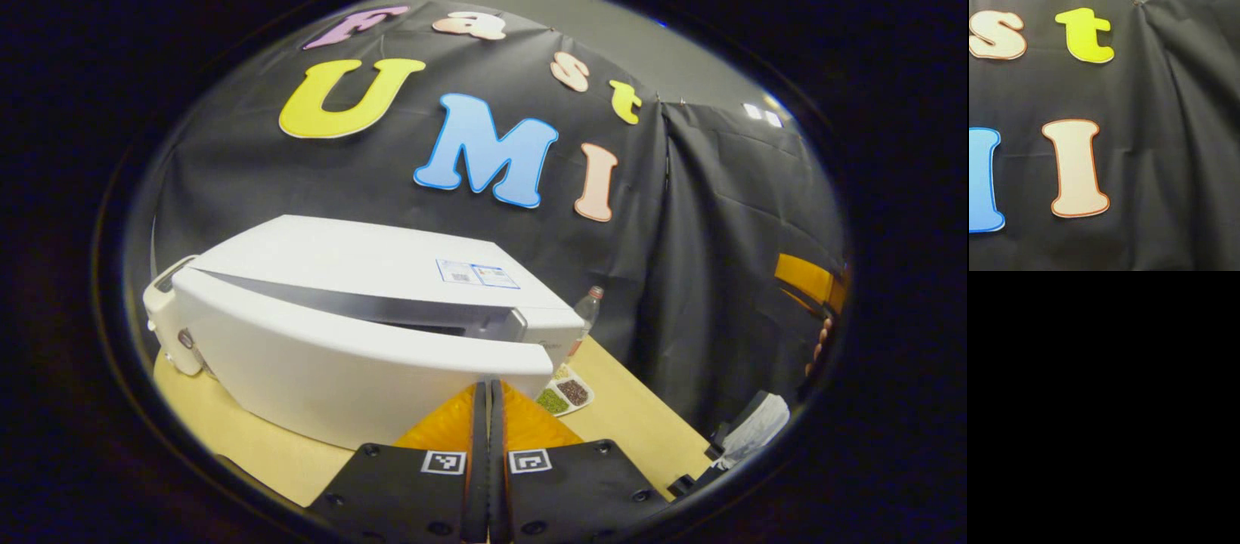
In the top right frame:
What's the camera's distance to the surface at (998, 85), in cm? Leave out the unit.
77.3
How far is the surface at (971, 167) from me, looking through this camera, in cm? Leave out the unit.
67.0
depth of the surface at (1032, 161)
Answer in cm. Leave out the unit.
74.9
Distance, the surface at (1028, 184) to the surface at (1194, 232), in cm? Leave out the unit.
53.1
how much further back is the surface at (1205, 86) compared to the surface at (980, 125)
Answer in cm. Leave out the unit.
17.6
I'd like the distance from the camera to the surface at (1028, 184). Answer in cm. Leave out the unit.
72.5
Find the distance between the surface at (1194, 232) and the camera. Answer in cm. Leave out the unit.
80.9
